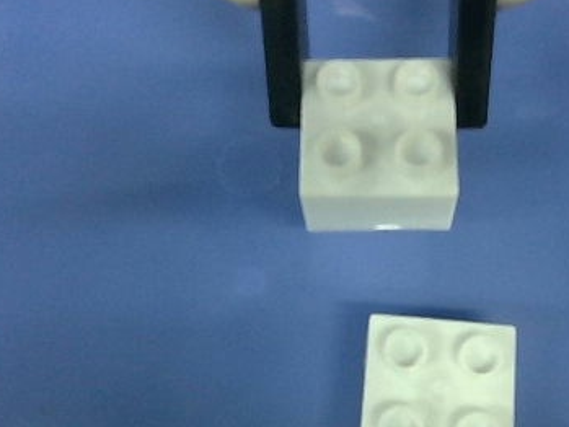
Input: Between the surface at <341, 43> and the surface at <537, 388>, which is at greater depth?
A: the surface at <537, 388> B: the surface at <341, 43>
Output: B
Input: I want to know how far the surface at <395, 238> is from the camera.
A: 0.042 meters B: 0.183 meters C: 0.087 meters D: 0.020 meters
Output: B
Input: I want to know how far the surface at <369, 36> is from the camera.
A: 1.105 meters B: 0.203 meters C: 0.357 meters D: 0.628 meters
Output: B
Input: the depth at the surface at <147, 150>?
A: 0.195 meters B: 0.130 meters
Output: A
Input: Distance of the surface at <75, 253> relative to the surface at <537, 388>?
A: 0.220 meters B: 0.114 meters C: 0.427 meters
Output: B
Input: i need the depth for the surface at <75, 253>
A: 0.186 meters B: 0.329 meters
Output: A
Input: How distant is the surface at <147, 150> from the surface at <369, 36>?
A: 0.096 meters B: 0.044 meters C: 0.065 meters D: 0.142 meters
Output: C
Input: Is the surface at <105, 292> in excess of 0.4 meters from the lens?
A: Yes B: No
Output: B
